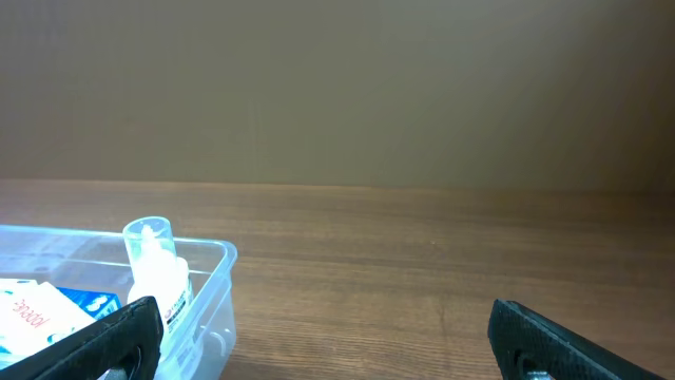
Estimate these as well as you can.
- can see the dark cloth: no
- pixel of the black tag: not in view
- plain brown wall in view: yes
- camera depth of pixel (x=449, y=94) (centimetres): 56
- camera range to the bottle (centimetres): 24
